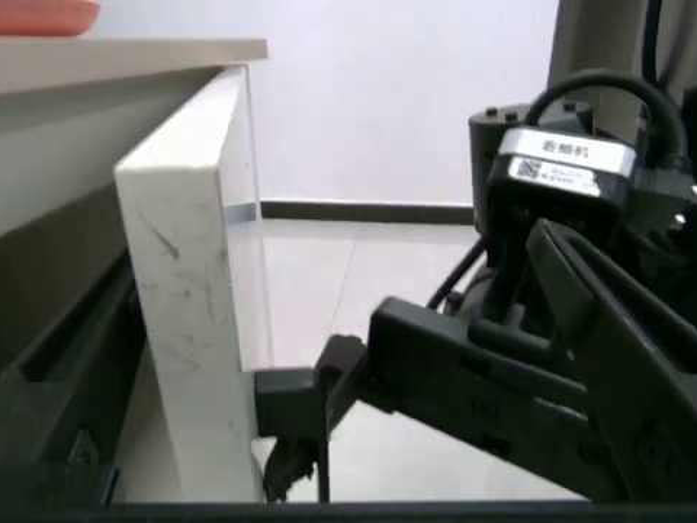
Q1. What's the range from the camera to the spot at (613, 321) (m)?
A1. From the viewpoint of this photo, the spot at (613, 321) is 0.093m away.

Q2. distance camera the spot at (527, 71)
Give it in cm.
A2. In camera coordinates, the spot at (527, 71) has a depth of 160.3cm.

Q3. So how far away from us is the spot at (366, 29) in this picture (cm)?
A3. Relative to the camera, the spot at (366, 29) sits at a depth of 155.6cm.

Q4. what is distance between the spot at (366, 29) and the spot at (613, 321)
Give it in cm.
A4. Going straight from the spot at (366, 29) to the spot at (613, 321) covers 165.2cm.

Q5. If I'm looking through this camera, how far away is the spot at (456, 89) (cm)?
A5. The camera sees the spot at (456, 89) at a depth of 162.0cm.

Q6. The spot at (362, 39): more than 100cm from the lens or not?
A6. Yes.

